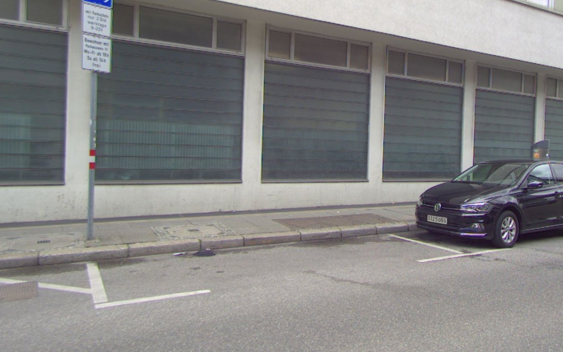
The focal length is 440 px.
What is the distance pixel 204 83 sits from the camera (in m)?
9.24

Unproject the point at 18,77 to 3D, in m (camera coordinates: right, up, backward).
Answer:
(-4.51, 1.64, -7.83)

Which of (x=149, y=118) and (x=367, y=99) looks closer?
(x=149, y=118)

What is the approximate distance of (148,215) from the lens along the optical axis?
8.56m

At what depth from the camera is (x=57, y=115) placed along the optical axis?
8143 millimetres

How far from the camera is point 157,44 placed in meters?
8.71

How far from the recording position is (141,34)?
8646 mm

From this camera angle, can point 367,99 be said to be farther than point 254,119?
Yes

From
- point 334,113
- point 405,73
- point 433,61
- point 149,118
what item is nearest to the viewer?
point 149,118

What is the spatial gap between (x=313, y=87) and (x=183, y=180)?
12.1 feet

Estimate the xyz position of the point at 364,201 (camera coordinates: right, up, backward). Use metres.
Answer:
(2.10, -0.60, -10.94)

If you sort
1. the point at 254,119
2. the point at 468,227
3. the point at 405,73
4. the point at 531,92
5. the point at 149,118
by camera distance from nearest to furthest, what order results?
1. the point at 468,227
2. the point at 149,118
3. the point at 254,119
4. the point at 405,73
5. the point at 531,92

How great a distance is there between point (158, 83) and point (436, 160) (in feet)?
25.4

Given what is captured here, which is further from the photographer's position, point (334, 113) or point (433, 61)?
point (433, 61)

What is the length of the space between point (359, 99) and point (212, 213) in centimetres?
465

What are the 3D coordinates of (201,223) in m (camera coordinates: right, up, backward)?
(-1.38, -0.78, -7.79)

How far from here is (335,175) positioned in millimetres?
10841

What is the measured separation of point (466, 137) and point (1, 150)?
11.3 meters

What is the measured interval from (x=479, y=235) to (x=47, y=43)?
8.31 m

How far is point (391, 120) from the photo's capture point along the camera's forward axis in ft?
37.4

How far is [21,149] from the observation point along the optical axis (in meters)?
8.00

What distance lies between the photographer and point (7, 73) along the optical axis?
779cm

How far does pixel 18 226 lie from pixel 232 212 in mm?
3639
